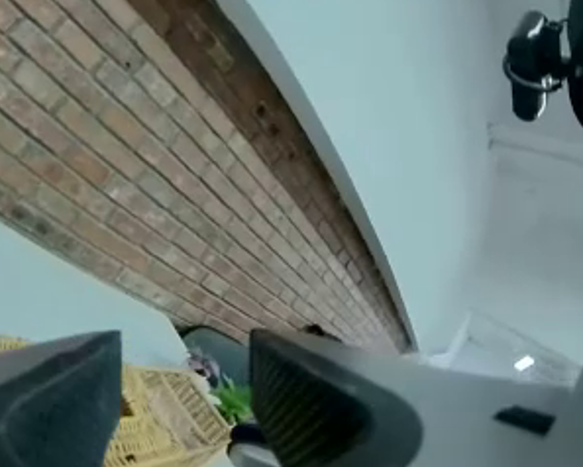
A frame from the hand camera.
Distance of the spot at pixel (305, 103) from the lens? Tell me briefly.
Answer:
Estimated at 70.9 centimeters.
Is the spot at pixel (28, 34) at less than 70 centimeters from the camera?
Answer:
yes
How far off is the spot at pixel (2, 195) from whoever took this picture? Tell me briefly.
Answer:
Its depth is about 38.7 centimeters.
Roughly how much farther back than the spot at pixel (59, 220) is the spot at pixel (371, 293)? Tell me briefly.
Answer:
It's 131.0 centimeters deeper.
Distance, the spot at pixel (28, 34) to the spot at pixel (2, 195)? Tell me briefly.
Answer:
The distance is about 32.8 centimeters.
